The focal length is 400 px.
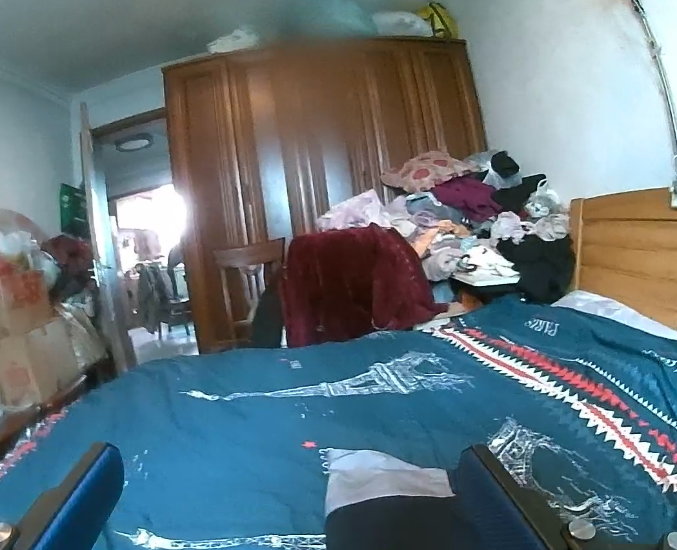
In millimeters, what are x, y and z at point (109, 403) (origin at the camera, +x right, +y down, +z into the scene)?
(-652, 351, 952)

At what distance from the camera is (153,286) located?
4.64 m

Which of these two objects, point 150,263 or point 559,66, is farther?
point 150,263

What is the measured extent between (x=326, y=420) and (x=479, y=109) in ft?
7.76

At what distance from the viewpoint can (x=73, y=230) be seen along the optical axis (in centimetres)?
246.5

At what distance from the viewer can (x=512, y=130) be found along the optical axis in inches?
82.80

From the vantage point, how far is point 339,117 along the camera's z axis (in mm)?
2353

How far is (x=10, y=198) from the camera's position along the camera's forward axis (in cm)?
185.5

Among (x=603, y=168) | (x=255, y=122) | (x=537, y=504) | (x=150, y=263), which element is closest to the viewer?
(x=537, y=504)

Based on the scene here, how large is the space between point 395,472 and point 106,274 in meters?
2.42

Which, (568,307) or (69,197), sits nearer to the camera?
(568,307)

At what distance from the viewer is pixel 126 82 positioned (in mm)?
2637

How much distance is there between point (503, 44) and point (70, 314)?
299.9 centimetres

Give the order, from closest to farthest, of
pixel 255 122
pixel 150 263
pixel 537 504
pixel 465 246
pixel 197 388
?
pixel 537 504 < pixel 197 388 < pixel 465 246 < pixel 255 122 < pixel 150 263

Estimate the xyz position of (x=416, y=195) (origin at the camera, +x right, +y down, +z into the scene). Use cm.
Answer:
(42.3, -43.1, 209.1)

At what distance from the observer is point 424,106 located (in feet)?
7.83

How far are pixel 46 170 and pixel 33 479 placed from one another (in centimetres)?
262.3

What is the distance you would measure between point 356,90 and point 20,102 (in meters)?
2.33

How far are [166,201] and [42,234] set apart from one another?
10.102 feet

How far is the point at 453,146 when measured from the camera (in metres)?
2.43

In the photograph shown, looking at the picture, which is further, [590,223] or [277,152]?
[277,152]

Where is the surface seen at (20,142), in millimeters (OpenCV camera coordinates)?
(-2115, -1027, 1981)

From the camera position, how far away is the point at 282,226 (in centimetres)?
239.0
